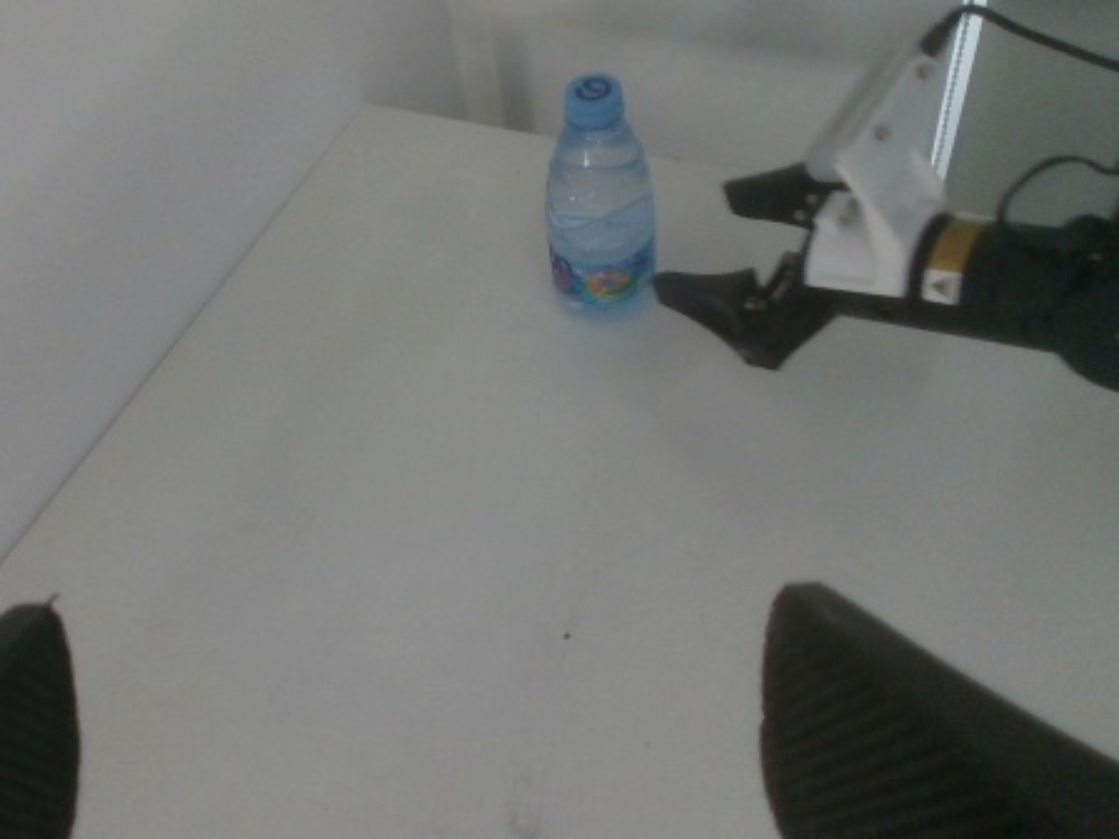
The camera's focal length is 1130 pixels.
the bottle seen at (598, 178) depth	62.3 centimetres
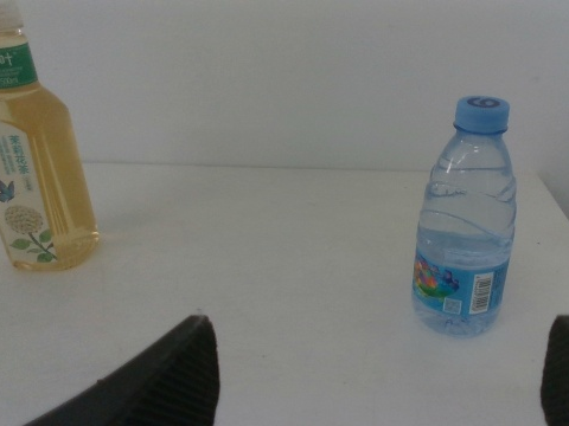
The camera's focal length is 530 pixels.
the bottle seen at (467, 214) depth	33.6 centimetres
